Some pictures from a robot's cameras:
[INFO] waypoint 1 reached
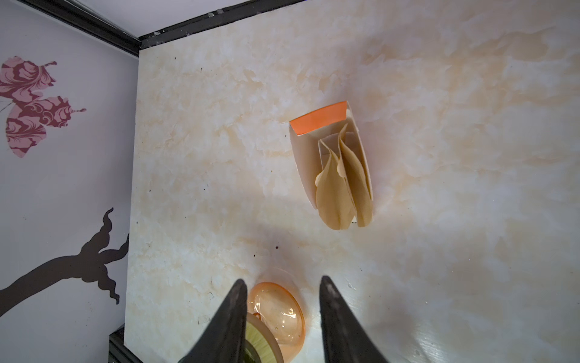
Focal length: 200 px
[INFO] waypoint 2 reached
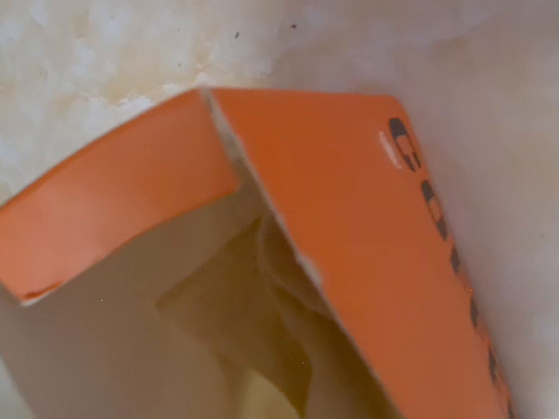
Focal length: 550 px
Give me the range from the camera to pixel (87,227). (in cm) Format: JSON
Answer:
{"answer_cm": 8.0}
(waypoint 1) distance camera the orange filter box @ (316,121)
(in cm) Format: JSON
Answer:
{"answer_cm": 17.8}
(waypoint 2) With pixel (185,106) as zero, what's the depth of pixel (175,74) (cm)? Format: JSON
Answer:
{"answer_cm": 13.1}
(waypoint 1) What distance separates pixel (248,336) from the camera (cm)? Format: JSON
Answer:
{"answer_cm": 22.5}
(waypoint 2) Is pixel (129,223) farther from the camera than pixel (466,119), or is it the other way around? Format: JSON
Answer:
{"answer": "pixel (466,119)"}
